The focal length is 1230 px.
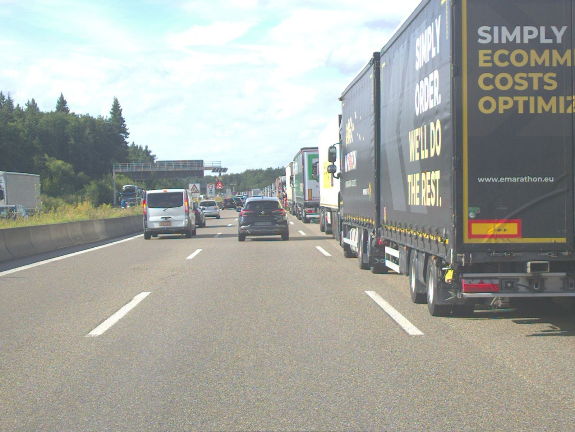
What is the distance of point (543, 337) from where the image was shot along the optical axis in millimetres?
13193

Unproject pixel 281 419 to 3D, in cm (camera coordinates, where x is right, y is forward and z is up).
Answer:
(-4, 861, -141)

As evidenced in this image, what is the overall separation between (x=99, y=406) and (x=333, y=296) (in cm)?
980

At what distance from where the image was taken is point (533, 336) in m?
13.3

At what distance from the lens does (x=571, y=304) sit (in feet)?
49.3

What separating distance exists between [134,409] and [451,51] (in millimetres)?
5800

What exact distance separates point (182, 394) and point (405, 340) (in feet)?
13.6

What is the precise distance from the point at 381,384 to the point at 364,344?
2759 mm

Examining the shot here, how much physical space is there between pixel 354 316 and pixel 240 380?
17.3 feet

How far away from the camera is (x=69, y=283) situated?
72.8 feet

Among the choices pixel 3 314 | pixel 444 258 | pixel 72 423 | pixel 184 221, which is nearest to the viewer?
pixel 72 423

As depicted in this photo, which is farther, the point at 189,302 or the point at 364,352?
the point at 189,302

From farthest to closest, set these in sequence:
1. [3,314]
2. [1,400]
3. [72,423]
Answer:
[3,314] > [1,400] > [72,423]

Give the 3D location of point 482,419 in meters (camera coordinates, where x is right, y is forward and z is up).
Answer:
(1.36, 8.62, -1.41)

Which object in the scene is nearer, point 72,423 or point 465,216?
point 72,423

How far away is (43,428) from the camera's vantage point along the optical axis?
325 inches

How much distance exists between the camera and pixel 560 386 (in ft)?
32.6

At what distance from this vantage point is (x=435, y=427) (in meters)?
8.29

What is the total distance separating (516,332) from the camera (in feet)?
44.6

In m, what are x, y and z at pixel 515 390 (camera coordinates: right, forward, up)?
(1.81, 9.82, -1.38)

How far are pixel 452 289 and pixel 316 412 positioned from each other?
252 inches

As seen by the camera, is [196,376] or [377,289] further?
[377,289]

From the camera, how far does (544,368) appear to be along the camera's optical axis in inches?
434
